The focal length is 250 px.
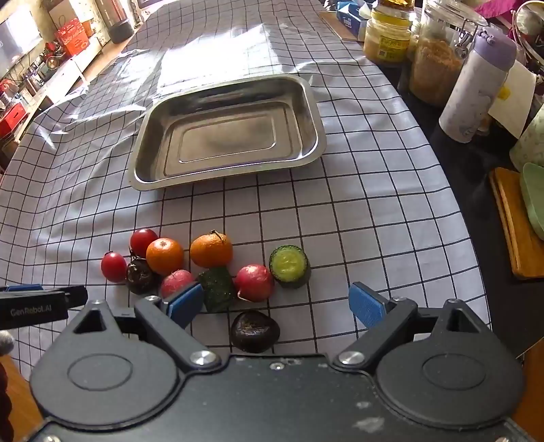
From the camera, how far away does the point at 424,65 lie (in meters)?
0.30

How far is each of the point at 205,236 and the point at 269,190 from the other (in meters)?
0.10

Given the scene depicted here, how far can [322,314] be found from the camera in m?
0.23

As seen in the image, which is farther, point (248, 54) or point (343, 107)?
point (248, 54)

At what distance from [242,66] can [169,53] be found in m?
0.27

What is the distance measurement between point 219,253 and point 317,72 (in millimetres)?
348

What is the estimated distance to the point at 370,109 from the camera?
343 millimetres

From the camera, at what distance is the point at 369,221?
0.27 metres

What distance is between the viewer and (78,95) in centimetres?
45.8

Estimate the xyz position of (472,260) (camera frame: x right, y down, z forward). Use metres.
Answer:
(0.227, 0.044, 0.233)

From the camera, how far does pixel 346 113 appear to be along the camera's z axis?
1.124 feet

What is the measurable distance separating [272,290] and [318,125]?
0.655 feet

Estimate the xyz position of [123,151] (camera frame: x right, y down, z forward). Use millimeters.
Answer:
(-259, -119, 353)

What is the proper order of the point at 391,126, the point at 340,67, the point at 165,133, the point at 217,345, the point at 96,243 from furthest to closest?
1. the point at 340,67
2. the point at 165,133
3. the point at 391,126
4. the point at 96,243
5. the point at 217,345

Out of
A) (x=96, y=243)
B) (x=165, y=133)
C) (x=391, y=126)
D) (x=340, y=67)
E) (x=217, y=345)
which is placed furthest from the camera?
(x=340, y=67)

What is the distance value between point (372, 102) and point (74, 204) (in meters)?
0.51

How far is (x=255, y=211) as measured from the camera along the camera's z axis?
0.29 meters

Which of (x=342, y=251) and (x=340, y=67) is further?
(x=340, y=67)

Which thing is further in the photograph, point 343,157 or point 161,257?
point 343,157

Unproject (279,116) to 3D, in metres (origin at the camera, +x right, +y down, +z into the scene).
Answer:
(0.001, -0.155, 0.347)

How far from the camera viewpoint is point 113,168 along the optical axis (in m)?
0.34

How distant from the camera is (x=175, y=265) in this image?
0.24 meters

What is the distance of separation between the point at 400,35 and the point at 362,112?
0.642 feet
